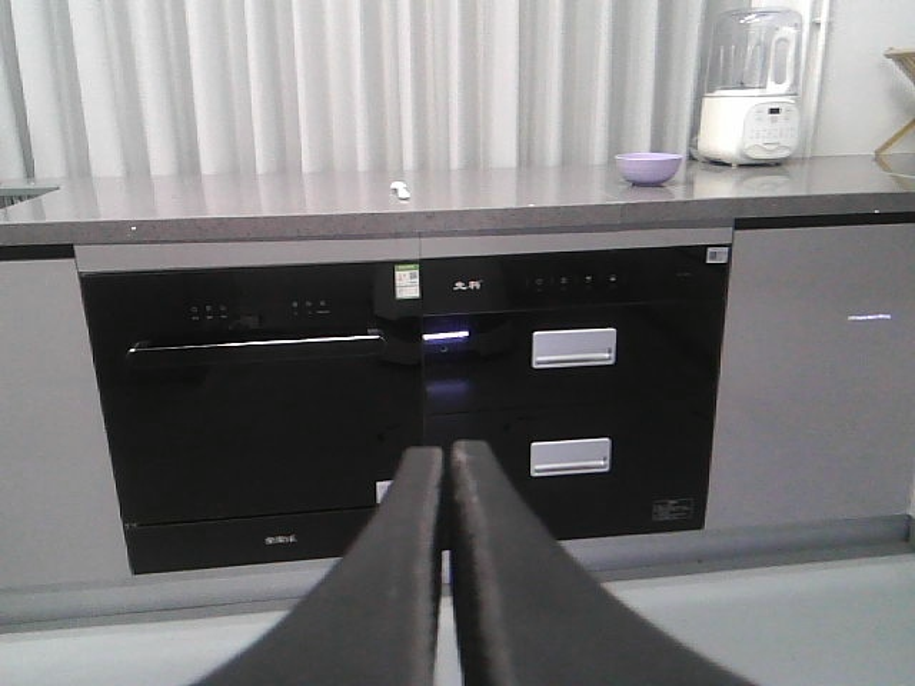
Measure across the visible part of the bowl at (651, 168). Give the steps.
Actual size ≈ 11.2 cm
Endpoints: (618, 168), (676, 168)
Size in the image = 676 − 618 = 58 px
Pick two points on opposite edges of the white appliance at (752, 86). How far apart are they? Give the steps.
Actual size ≈ 21.7 cm
Endpoints: (704, 85), (796, 87)
Size in the image = √((796 − 704)² + (87 − 85)²) = 92 px
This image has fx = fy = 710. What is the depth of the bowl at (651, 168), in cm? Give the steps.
Depth = focal length × actual size / size in the image = 710 × 11.2 / 58 = 137.1 cm
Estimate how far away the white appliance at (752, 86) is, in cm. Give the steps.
Depth = focal length × actual size / size in the image = 710 × 21.7 / 92 = 167.5 cm
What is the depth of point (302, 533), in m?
1.406
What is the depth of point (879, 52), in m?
1.848
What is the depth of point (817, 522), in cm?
154.4
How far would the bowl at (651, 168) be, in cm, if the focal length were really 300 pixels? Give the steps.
Depth = focal length × actual size / size in the image = 300 × 11.2 / 58 = 57.9 cm
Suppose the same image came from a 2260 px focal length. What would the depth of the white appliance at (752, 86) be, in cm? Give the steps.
Depth = focal length × actual size / size in the image = 2260 × 21.7 / 92 = 533.1 cm
